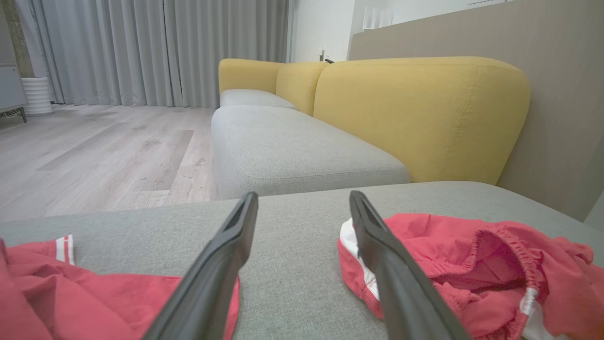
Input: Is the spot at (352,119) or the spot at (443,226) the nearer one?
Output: the spot at (443,226)
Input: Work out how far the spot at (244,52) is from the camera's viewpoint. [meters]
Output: 3.149 meters
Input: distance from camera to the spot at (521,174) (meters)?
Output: 0.739 meters
